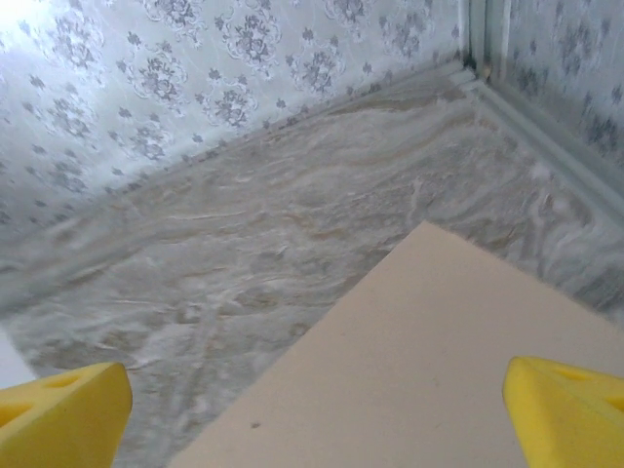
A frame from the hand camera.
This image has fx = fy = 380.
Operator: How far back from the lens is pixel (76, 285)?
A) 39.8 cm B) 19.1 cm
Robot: A) 39.8 cm
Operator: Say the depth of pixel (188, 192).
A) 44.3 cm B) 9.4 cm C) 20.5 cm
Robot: A) 44.3 cm
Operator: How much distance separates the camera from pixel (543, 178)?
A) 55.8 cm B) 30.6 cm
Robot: B) 30.6 cm
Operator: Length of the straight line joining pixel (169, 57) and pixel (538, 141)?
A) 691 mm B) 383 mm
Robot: B) 383 mm
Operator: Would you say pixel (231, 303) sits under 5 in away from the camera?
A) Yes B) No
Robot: B) No
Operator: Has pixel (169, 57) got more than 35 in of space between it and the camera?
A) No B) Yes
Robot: A) No
